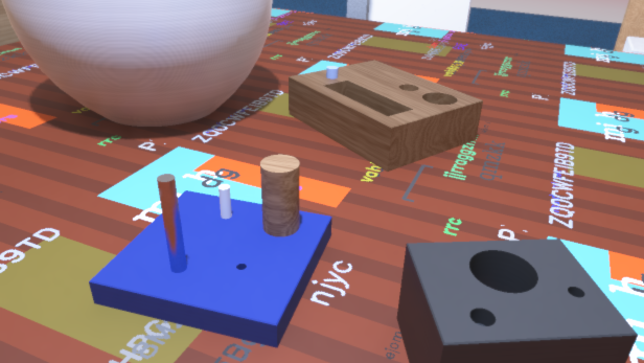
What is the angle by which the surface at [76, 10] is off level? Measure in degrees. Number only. 89
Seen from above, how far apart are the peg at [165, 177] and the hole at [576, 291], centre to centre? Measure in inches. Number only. 7
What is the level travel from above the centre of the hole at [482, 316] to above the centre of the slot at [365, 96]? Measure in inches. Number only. 10
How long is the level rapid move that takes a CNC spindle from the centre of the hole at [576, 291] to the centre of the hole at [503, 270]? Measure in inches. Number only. 1
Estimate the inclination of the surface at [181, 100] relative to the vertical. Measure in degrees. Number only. 36
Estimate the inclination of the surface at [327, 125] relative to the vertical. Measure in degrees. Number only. 0
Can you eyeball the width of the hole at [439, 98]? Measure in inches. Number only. 1
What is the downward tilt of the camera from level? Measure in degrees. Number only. 30
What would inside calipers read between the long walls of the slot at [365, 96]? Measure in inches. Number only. 1
